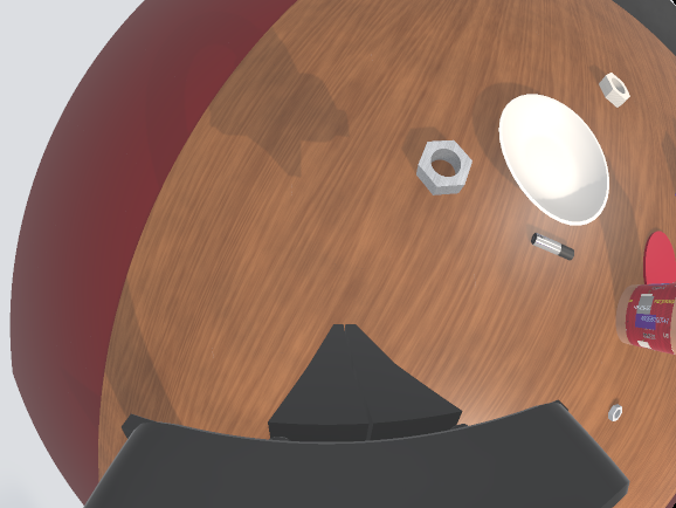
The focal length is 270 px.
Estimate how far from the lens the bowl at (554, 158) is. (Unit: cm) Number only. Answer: 18.2
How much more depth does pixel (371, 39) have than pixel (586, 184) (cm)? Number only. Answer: 6.6
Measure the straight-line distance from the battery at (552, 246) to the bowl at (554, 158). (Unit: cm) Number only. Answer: 8.6
